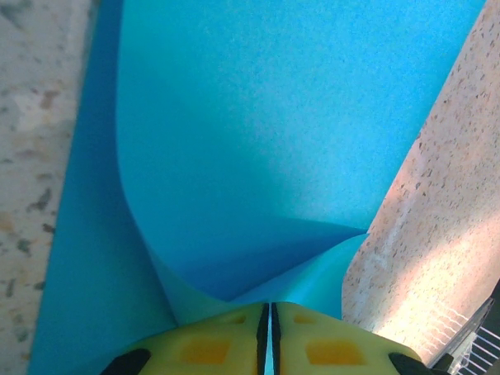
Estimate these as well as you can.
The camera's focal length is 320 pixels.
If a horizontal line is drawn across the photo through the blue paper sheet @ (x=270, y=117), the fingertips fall below it.
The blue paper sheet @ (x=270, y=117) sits 6.9 cm from the camera.
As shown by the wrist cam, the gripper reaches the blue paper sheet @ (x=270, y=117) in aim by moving up.
